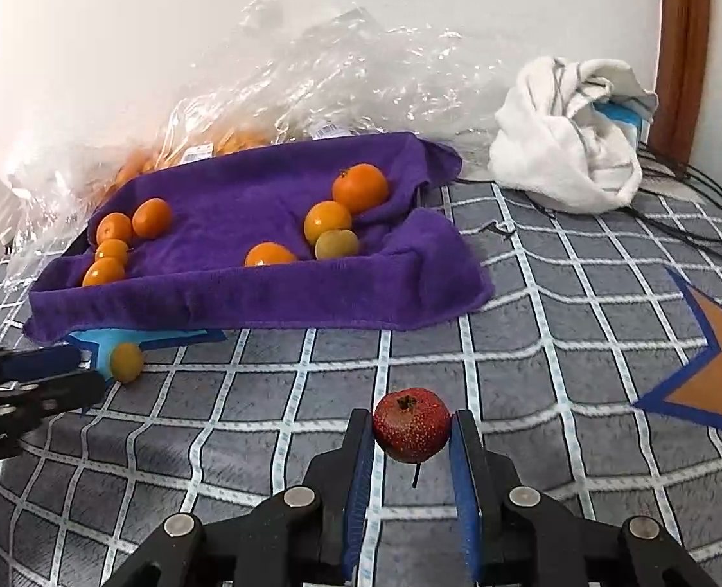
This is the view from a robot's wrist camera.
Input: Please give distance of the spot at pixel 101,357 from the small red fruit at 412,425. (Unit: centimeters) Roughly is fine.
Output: My estimate is 24cm.
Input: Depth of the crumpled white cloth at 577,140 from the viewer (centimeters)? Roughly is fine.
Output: The camera is 25cm from the crumpled white cloth at 577,140.
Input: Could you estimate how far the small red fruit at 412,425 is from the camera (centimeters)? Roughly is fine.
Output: 11cm from the camera.
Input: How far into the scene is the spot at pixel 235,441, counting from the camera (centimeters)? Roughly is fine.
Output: Roughly 17cm from the viewpoint.
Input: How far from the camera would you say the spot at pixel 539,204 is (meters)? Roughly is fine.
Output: 0.30m, roughly.
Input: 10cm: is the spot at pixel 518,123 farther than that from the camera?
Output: Yes
